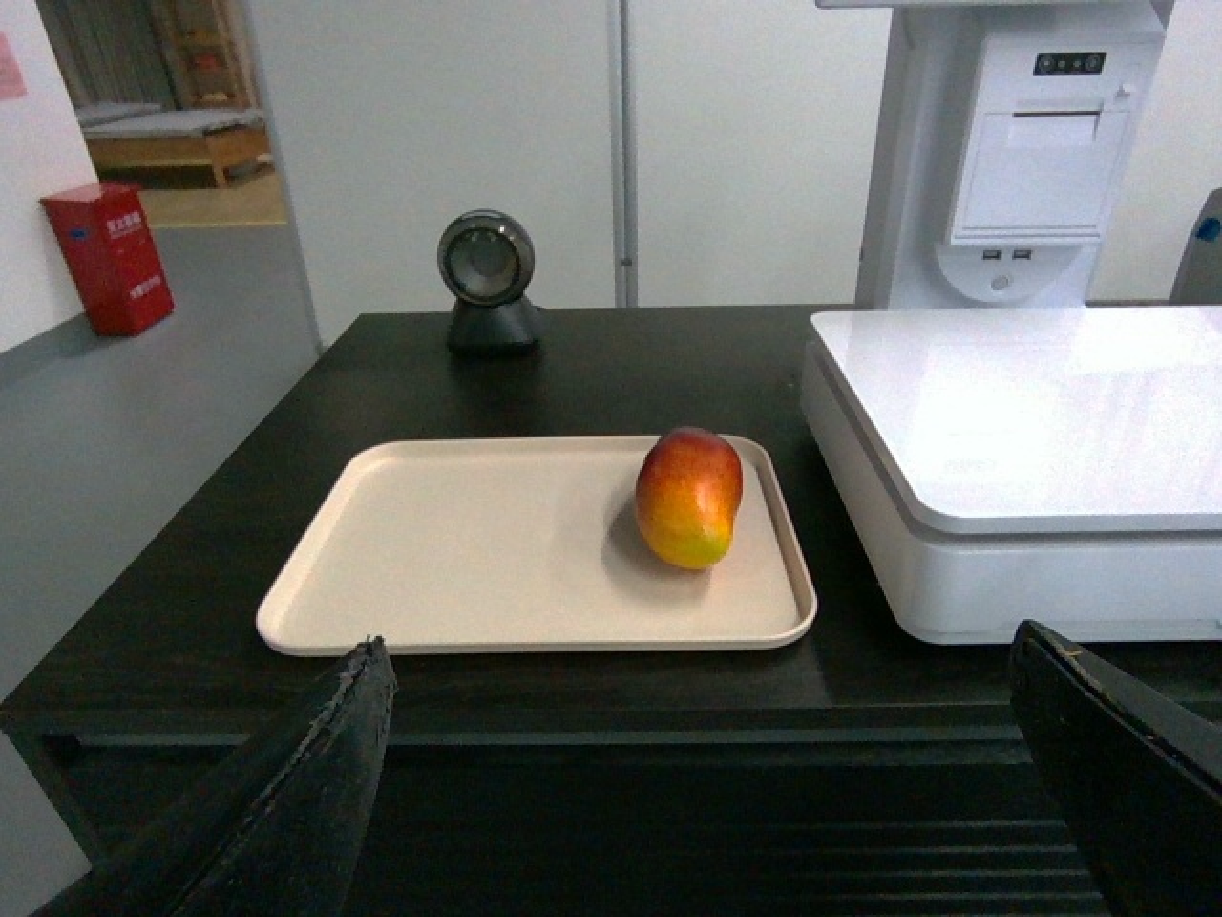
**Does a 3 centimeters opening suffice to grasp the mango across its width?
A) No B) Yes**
A)

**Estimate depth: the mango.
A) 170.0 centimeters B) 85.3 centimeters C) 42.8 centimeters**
C)

